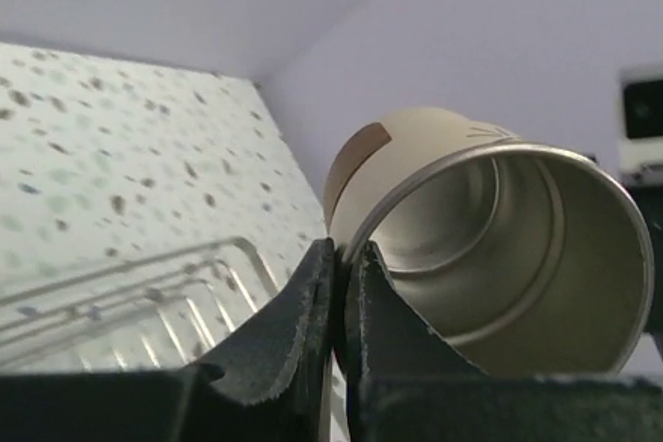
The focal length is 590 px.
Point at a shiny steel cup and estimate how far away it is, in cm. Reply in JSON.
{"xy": [511, 242], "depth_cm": 18.0}
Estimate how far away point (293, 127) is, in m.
1.02
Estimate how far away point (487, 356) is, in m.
0.17
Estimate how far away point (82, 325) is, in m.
0.49
